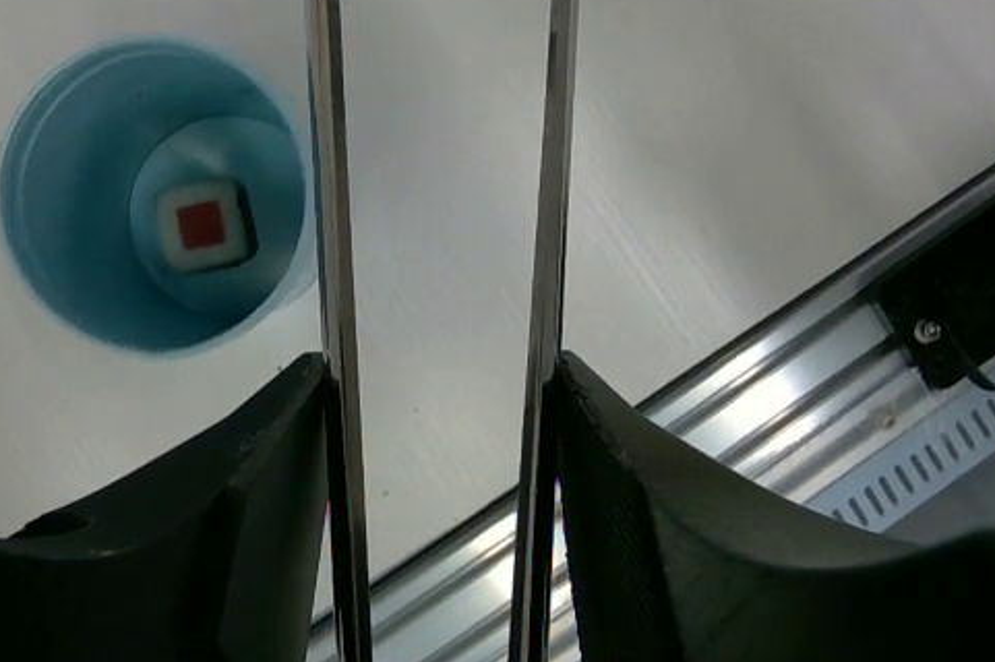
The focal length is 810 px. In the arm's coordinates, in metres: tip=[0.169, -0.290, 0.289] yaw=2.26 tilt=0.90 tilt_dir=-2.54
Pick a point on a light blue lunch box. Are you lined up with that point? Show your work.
Light blue lunch box: at (92, 185)
Going straight down, the gripper lands at: (393, 316)
Offset right in the image ~ -0.132 m
Offset up in the image ~ 0.060 m
Image right, in the arm's axes = (cos(yaw), sin(yaw)) = (cos(2.26), sin(2.26)) = (-0.636, 0.772)
Image up, in the arm's axes = (-sin(yaw), cos(yaw)) = (-0.772, -0.636)
Move = offset right * image right + offset up * image up = -0.132 * (-0.636, 0.772) + 0.060 * (-0.772, -0.636) = (0.038, -0.140) m
Goal = tip + move = (0.169, -0.290) + (0.038, -0.140) = (0.207, -0.430) m
Distance to move = sqrt(0.038**2 + (-0.140)**2) = 0.145 m
Lined up (within 0.02 m)? 0.145 >= 0.02, so no
